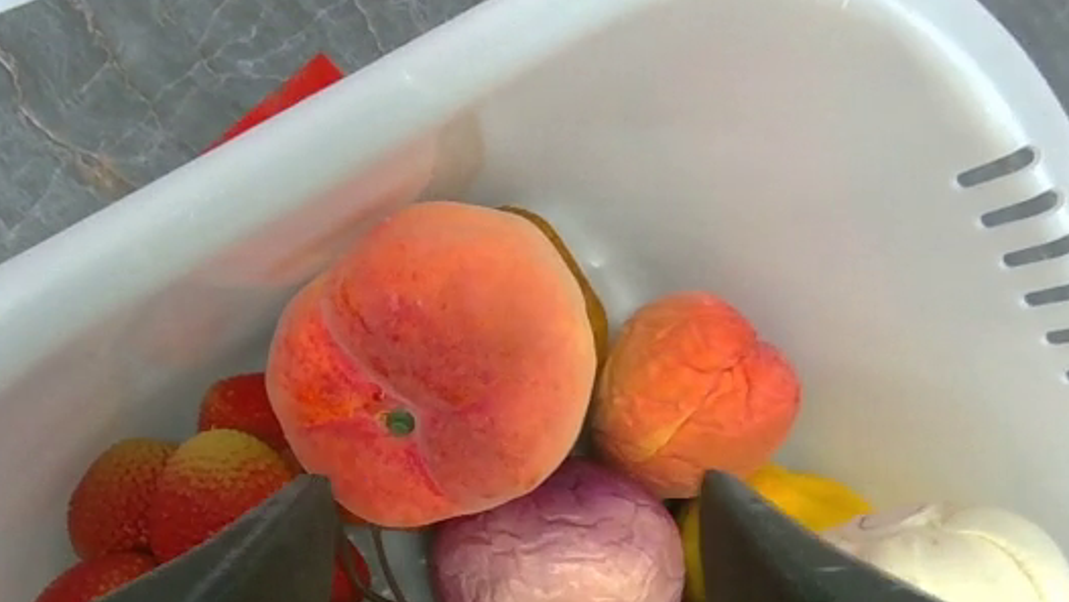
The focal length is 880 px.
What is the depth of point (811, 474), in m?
0.29
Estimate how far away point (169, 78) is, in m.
0.27
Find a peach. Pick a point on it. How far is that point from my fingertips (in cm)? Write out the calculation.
Where the fingertips would meet: at (512, 497), depth ≈ 14.9 cm
Peach: at (429, 369), depth ≈ 18.9 cm
Forward = object depth - fingertip depth = 18.9 - 14.9 = 4.0 cm
Right of the fingertips ≈ -1.8 cm
Down from the fingertips ≈ -2.3 cm
Straight-line distance = √(forward² + right² + down²) = √(4.0² + (-1.8)² + (-2.3)²) = 5.0 cm
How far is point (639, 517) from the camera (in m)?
0.25
